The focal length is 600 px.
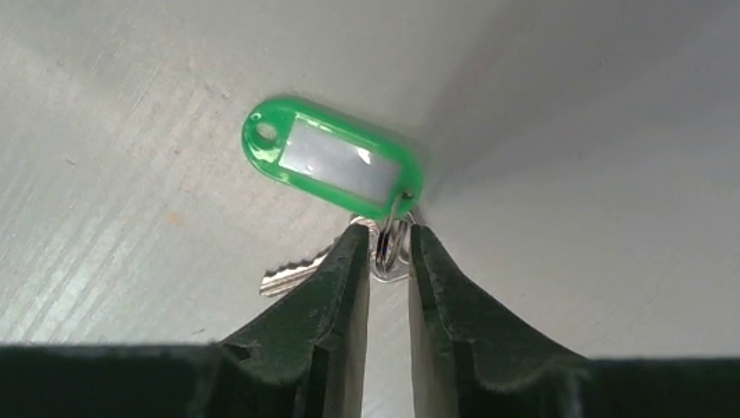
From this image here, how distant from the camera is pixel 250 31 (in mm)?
143

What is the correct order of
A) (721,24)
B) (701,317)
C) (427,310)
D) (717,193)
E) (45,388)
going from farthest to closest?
(701,317)
(717,193)
(721,24)
(427,310)
(45,388)

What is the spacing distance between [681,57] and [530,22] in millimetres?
38

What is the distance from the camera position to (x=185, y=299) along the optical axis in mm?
185

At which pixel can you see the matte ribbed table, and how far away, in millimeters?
[703,251], 165 millimeters

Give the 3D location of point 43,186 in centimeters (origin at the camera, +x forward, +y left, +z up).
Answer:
(16.8, 9.0, 0.7)

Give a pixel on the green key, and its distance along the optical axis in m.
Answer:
(337, 148), 0.156 m

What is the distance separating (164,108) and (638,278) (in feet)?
0.460

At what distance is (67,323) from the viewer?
0.632ft

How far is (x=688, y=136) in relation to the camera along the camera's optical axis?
149 millimetres

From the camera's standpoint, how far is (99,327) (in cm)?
19.3

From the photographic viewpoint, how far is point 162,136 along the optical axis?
0.158m

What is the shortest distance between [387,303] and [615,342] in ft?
0.237

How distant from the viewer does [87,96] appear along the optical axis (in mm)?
154

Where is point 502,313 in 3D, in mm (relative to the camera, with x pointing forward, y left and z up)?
(91, -20, -16)

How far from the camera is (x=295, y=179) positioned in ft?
0.523

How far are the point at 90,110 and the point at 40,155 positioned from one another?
0.021 m

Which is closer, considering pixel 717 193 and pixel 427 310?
pixel 427 310

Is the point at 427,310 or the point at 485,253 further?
the point at 485,253
